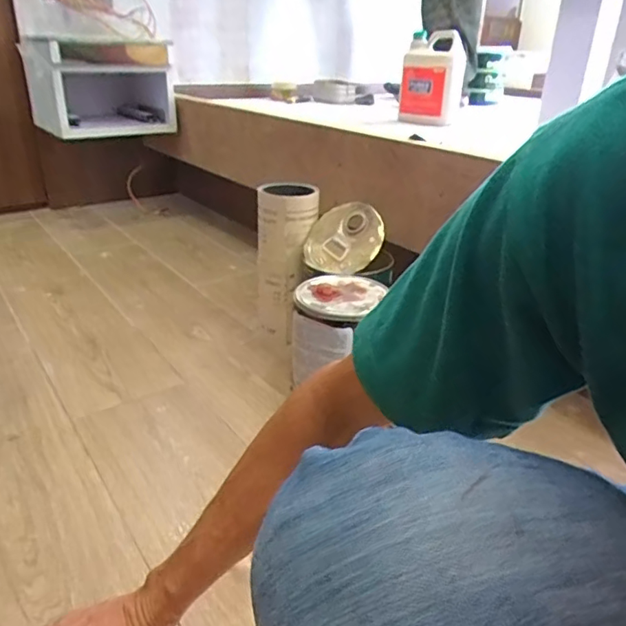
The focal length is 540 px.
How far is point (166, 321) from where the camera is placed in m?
1.21

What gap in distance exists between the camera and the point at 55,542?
2.168 feet

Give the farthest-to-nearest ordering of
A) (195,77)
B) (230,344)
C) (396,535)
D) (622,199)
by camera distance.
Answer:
(195,77) > (230,344) > (622,199) > (396,535)

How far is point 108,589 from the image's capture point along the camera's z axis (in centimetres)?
60.6

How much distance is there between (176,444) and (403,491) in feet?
2.32

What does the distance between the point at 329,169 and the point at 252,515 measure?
33.99 inches

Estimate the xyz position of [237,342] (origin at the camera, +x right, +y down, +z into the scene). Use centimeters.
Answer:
(-15.8, 6.1, 112.3)

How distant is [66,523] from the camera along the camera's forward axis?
27.08 inches

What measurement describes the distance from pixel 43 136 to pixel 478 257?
1.92 meters

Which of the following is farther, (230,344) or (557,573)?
(230,344)

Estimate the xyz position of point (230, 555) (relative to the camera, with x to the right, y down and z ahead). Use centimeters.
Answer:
(-7.1, 20.8, 46.0)

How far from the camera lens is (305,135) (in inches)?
48.80

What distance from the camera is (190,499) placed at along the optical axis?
0.73m

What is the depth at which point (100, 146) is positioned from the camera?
78.50 inches

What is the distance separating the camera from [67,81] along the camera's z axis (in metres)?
1.73

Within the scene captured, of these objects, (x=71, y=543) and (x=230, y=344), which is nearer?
(x=71, y=543)

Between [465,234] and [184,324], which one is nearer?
[465,234]

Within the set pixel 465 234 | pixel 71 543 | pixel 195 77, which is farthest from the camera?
pixel 195 77

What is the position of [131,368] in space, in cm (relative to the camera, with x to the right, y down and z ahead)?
(-34.8, 10.6, 102.4)

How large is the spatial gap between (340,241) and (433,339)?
27.29 inches

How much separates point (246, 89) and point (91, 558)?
2108 mm

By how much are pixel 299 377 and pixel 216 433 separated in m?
0.16

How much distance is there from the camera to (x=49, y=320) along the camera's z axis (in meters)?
1.19
